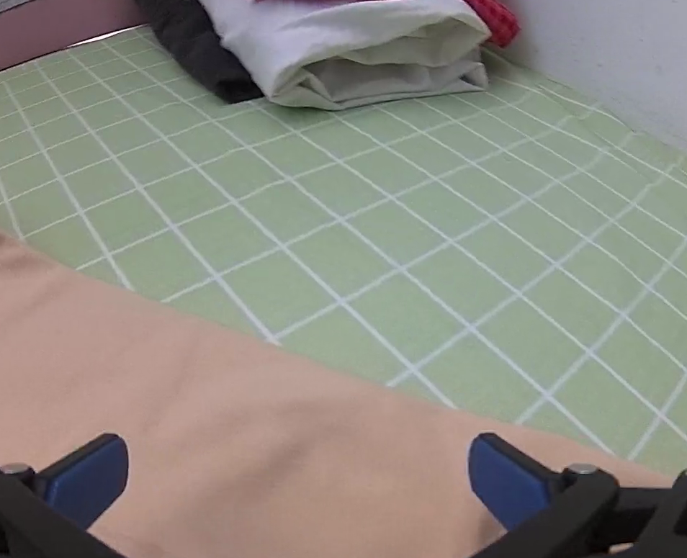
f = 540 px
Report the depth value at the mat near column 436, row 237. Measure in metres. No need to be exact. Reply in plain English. Around 0.28 m.
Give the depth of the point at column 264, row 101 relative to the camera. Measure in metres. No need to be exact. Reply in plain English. About 0.39 m from the camera.
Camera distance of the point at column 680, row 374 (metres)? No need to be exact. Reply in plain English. The point at column 680, row 374 sits about 0.23 m away.
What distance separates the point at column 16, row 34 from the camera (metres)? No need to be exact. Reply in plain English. Around 0.44 m.
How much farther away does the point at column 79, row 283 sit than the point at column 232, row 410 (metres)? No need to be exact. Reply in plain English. Looks like 0.04 m.
